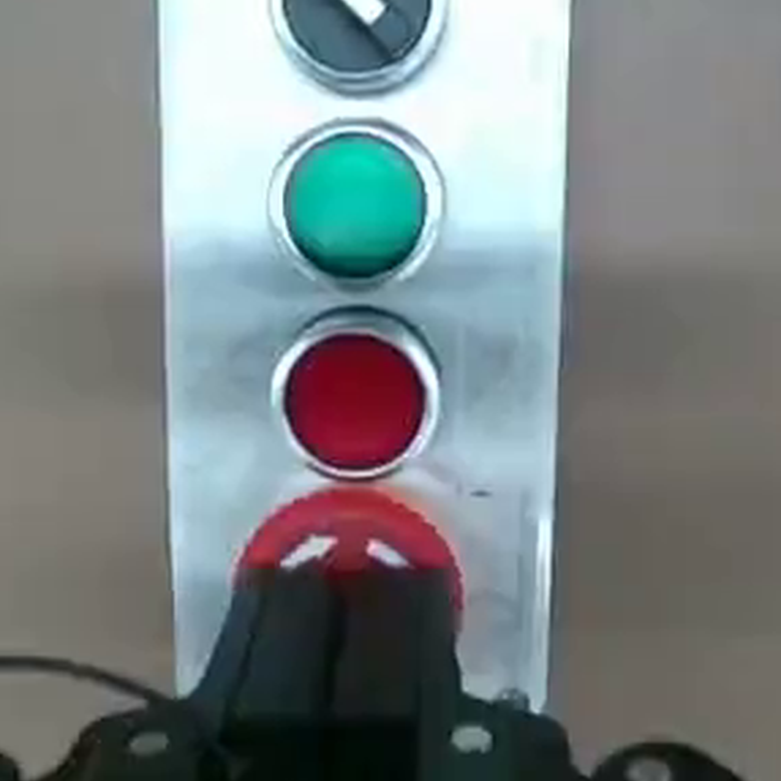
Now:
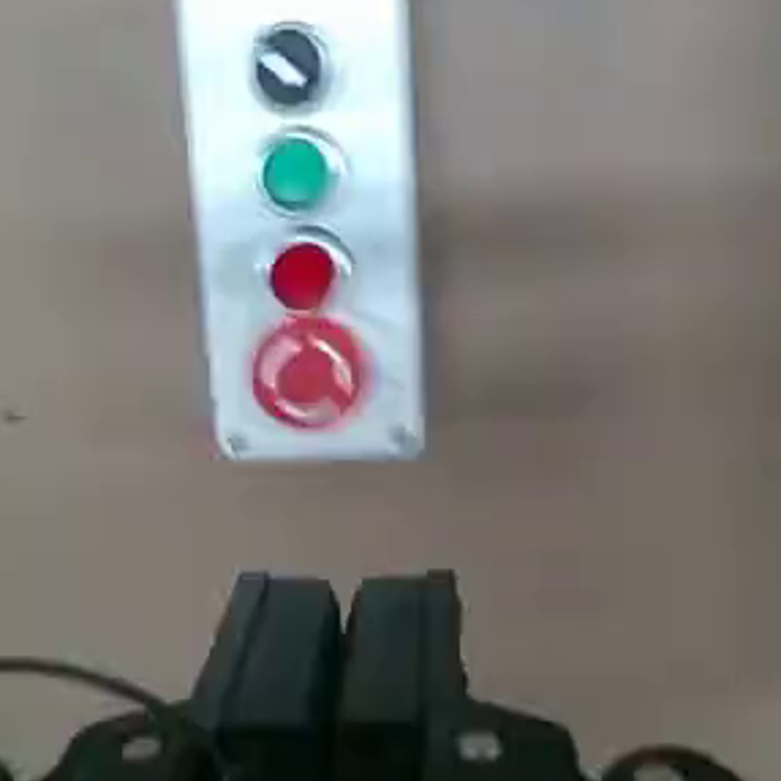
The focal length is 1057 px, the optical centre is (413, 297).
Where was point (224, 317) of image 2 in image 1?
[198, 464]
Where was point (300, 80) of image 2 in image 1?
[373, 20]
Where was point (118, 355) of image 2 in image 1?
[31, 495]
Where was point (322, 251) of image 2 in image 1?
[386, 356]
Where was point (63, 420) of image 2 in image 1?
out of view
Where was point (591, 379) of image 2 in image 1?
out of view
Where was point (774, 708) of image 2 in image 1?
out of view
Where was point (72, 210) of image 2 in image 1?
out of view
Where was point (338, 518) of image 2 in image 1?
out of view
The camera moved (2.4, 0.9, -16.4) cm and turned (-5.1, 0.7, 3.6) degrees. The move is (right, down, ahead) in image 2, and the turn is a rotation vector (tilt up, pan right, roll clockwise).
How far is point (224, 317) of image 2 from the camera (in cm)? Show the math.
In image 1: (198, 464)
Lens distortion: small
Corrected for the turn = (198, 464) rotated by (5.1, -0.7, -3.6) degrees = (195, 382)
Shift in y = 382 - 317 = 65 px
Pixels from centre = 382 - 297 = 85 px
Depth = (focal length * move down - pixels from centre * move ahead) / shift = (1057 * 0.9 - 85 * (-16.4)) / 65 = (951.3 - (-1394)) / 65 = 2345.3 / 65 = 36.1 cm
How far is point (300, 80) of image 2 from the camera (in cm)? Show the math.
In image 1: (373, 20)
Lens distortion: small
Corrected for the turn = (373, 20) rotated by (5.1, -0.7, -3.6) degrees = (338, -80)
Shift in y = -80 - 80 = -160 px
Pixels from centre = -80 - 297 = -377 px
Depth = (focal length * move down - pixels from centre * move ahead) / shift = (1057 * 0.9 - (-377) * (-16.4)) / (-160) = (951.3 - 6182.8) / (-160) = -5231.5 / (-160) = 32.7 cm
